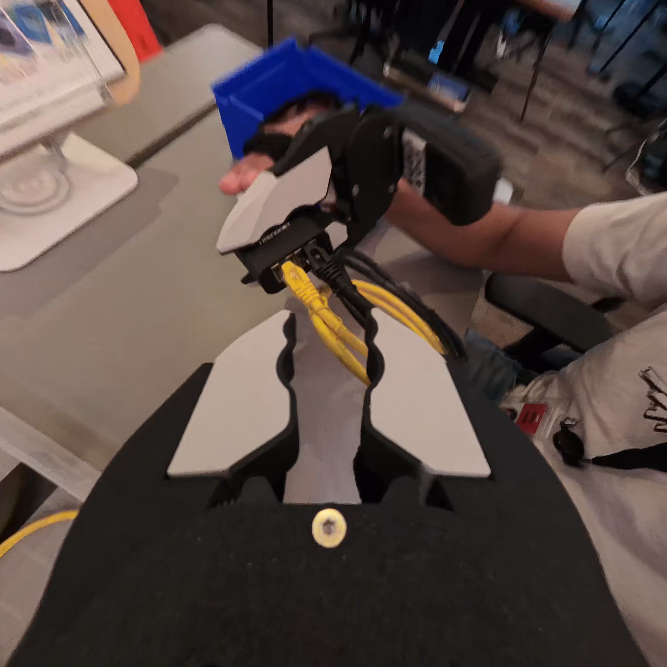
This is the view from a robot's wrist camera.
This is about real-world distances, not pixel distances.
point-to-point distance the point at (599, 475)–the point at (643, 627) = 118mm
point-to-point distance the switch @ (285, 252)–the point at (419, 46) = 2298mm
point-to-point distance the point at (562, 24)–the point at (205, 529) = 4820mm
point-to-point distance the point at (578, 24)–the point at (648, 1) = 1004mm
far object the switch @ (285, 252) vs the point at (599, 475) = The point at (599, 475)
camera range gap the point at (562, 24) over the point at (205, 529) = 2784mm
the point at (419, 46) or the point at (578, 24) in front = The point at (419, 46)
